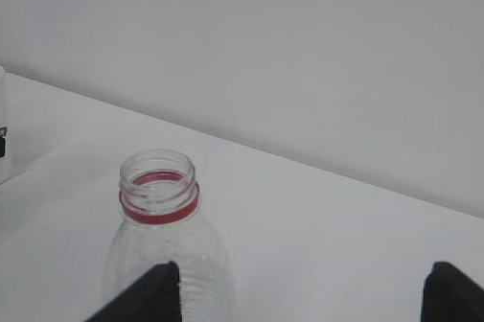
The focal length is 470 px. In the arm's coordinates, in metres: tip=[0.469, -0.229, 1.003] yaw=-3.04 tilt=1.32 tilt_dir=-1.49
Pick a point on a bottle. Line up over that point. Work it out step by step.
Bottle: pixel (164, 227)
Spot straight below the gripper: below the image
Error right in the image ≈ -0.049 m
Error up in the image ≈ 0.059 m
Image right, in the arm's axes = (cos(yaw), sin(yaw)) = (cos(-3.04), sin(-3.04)) = (-0.995, -0.101)
Image up, in the arm's axes = (-sin(yaw), cos(yaw)) = (0.101, -0.995)
Move = error right · image right + error up · image up = -0.049 · (-0.995, -0.101) + 0.059 · (0.101, -0.995) = (0.055, -0.054) m
Target = tip + move = (0.469, -0.229) + (0.055, -0.054) = (0.524, -0.283) m
Distance to move = √(0.055² + (-0.054)²) = 0.077 m
Lined up before the move (within 0.02 m)? 0.077 ≥ 0.02, so no
